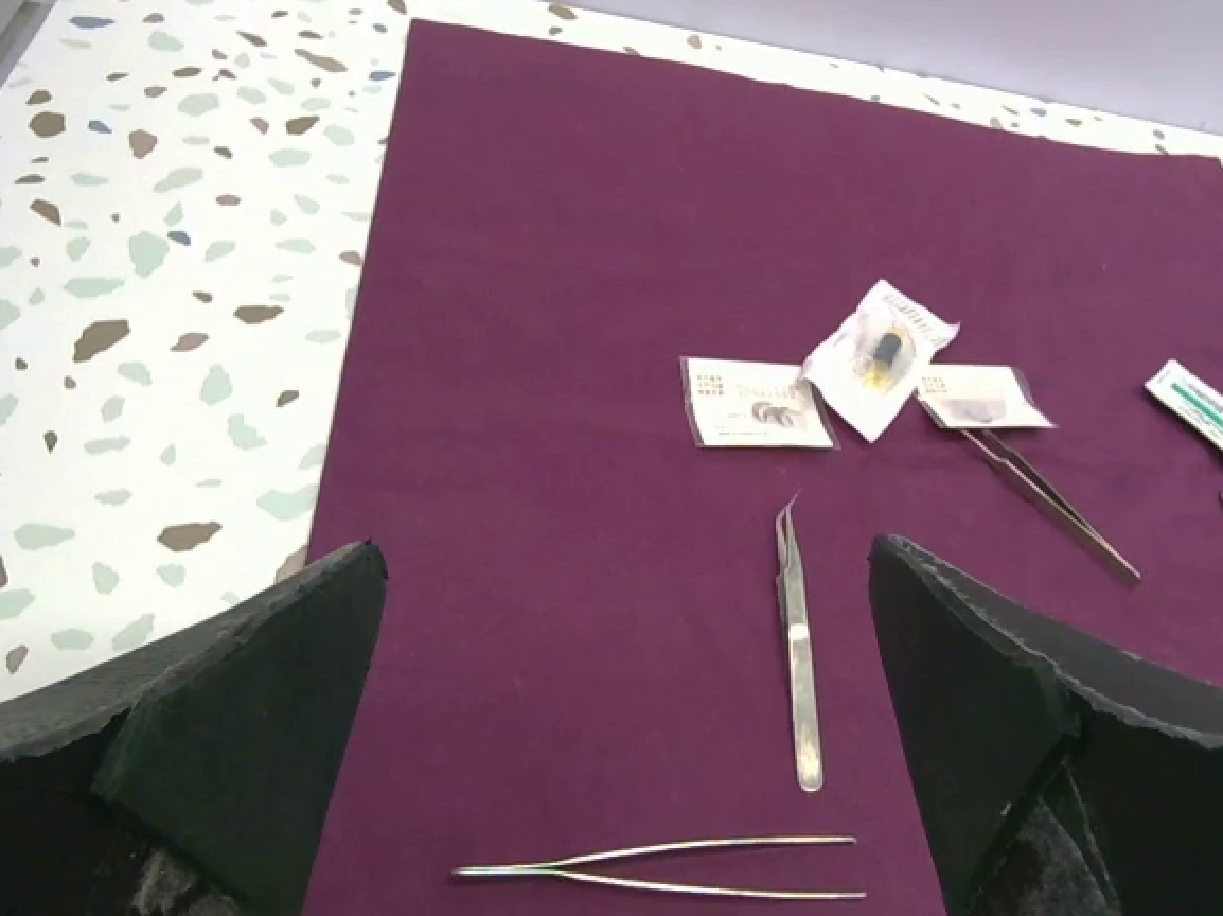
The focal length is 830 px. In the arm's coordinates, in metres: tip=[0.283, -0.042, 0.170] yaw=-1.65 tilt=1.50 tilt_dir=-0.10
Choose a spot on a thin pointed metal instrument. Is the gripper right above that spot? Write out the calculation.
Thin pointed metal instrument: at (558, 868)
Going straight down, the gripper lands at: (530, 775)
Gap right in the image ~ 0.011 m
Gap up in the image ~ -0.027 m
Image right, in the arm's axes = (cos(yaw), sin(yaw)) = (cos(-1.65), sin(-1.65)) = (-0.079, -0.997)
Image up, in the arm's axes = (-sin(yaw), cos(yaw)) = (0.997, -0.079)
Move = gap right * image right + gap up * image up = 0.011 * (-0.079, -0.997) + (-0.027) * (0.997, -0.079) = (-0.028, -0.009) m
New position = tip + move = (0.283, -0.042) + (-0.028, -0.009) = (0.255, -0.051) m
Length of the move = sqrt((-0.028)**2 + (-0.009)**2) = 0.029 m
Lined up (within 0.02 m)? 0.029 >= 0.02, so no
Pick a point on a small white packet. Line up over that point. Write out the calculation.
Small white packet: at (867, 365)
Going straight down, the gripper lands at: (530, 775)
Gap right in the image ~ 0.149 m
Gap up in the image ~ 0.202 m
Image right, in the arm's axes = (cos(yaw), sin(yaw)) = (cos(-1.65), sin(-1.65)) = (-0.079, -0.997)
Image up, in the arm's axes = (-sin(yaw), cos(yaw)) = (0.997, -0.079)
Move = gap right * image right + gap up * image up = 0.149 * (-0.079, -0.997) + 0.202 * (0.997, -0.079) = (0.190, -0.165) m
New position = tip + move = (0.283, -0.042) + (0.190, -0.165) = (0.473, -0.207) m
Length of the move = sqrt(0.190**2 + (-0.165)**2) = 0.252 m
Already lined up (within 0.02 m)? 0.252 >= 0.02, so no
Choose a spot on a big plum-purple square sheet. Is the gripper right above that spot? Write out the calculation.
Big plum-purple square sheet: at (596, 215)
Going straight down, the gripper lands at: (530, 775)
Gap right in the image ~ 0.007 m
Gap up in the image ~ 0.283 m
Image right, in the arm's axes = (cos(yaw), sin(yaw)) = (cos(-1.65), sin(-1.65)) = (-0.079, -0.997)
Image up, in the arm's axes = (-sin(yaw), cos(yaw)) = (0.997, -0.079)
Move = gap right * image right + gap up * image up = 0.007 * (-0.079, -0.997) + 0.283 * (0.997, -0.079) = (0.282, -0.029) m
New position = tip + move = (0.283, -0.042) + (0.282, -0.029) = (0.565, -0.071) m
Length of the move = sqrt(0.282**2 + (-0.029)**2) = 0.283 m
Lined up (within 0.02 m)? 0.283 >= 0.02, so no
